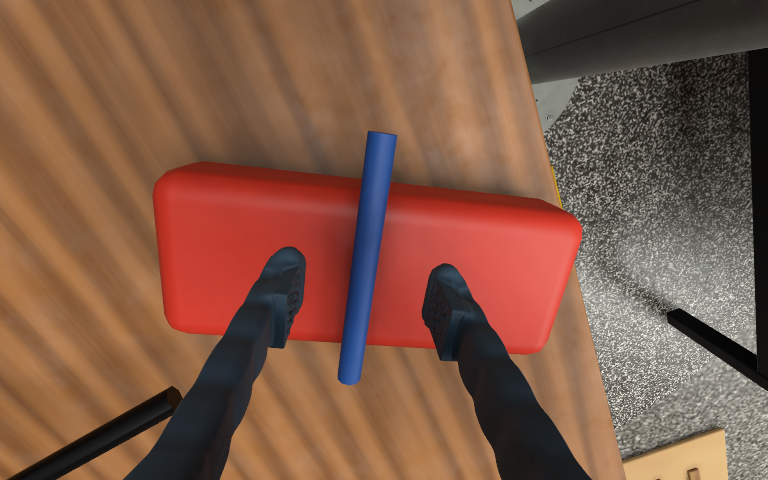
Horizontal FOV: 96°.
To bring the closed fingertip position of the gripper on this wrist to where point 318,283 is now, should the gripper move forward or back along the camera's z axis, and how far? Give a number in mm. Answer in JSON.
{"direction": "forward", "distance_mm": 101}

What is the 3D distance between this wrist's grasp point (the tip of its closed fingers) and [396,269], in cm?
10.2

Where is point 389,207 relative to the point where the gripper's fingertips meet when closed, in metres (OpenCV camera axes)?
(0.013, -0.048, 0.087)

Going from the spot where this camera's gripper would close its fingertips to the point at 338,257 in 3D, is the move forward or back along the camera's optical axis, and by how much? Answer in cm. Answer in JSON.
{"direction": "forward", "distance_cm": 9.4}

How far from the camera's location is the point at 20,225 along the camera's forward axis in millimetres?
324

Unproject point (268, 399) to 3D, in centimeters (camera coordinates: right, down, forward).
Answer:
(-13.6, 18.8, 41.2)

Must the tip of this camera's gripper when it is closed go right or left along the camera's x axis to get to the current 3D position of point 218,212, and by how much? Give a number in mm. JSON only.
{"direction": "left", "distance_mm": 110}

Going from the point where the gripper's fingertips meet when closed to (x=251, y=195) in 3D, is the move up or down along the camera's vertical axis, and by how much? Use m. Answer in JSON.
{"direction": "up", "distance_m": 0.055}

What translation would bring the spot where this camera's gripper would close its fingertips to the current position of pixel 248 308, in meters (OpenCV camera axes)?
(-0.039, 0.001, -0.051)

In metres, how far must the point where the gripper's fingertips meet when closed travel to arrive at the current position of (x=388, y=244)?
0.096

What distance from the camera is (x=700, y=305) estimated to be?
1.450 m

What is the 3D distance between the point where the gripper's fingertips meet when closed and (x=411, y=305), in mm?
121

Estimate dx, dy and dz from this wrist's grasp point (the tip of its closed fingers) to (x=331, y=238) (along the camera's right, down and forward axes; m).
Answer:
(-0.031, -0.024, 0.088)

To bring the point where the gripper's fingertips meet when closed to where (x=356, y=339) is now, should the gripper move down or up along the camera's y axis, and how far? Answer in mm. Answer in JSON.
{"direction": "down", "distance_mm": 54}

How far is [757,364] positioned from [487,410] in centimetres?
156.0

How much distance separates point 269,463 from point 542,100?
1.061 meters

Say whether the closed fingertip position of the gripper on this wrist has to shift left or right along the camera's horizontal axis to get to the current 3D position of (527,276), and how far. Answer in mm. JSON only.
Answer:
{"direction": "right", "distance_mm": 126}

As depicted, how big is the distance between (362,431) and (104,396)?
0.299m

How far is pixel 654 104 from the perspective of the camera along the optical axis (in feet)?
3.794

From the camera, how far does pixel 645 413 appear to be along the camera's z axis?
1644 millimetres
